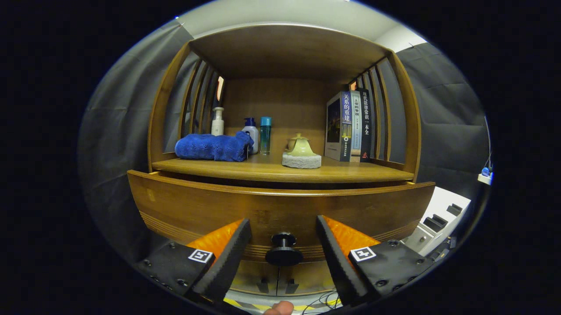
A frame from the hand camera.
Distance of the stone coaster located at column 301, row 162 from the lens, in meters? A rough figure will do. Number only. 0.25
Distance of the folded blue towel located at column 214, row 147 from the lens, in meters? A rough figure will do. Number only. 0.27
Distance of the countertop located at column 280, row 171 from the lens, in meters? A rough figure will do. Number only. 0.22
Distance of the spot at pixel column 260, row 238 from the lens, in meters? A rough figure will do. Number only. 0.16
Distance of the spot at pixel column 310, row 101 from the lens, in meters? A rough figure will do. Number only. 0.53
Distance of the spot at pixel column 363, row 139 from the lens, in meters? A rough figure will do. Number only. 0.37
